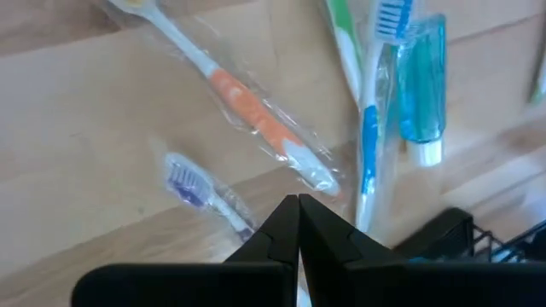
(1) Report the depth value at the blue-handled toothbrush near 370,128. Tell me briefly.
Solution: Roughly 15.9 cm.
(2) farther from camera: the orange-handled toothbrush near 255,119 or pixel 404,127? Tell me briefly.
Solution: Pixel 404,127 is further away.
(3) How far back from the lens is pixel 415,136? Tell me briefly.
Solution: I'd estimate 17.1 cm.
(4) how far apart the teal tube near 420,81 and the orange-handled toothbrush near 255,119
Tell me briefly.
Solution: Best guess: 9.3 cm.
(5) I'm wondering how far the purple-bristled toothbrush near 200,192 is from the blue-handled toothbrush near 370,128. Tell me briefly.
Solution: Somewhere around 10.1 cm.
(6) distance camera pixel 270,67
Tell me briefly.
Solution: Depth: 13.6 cm.
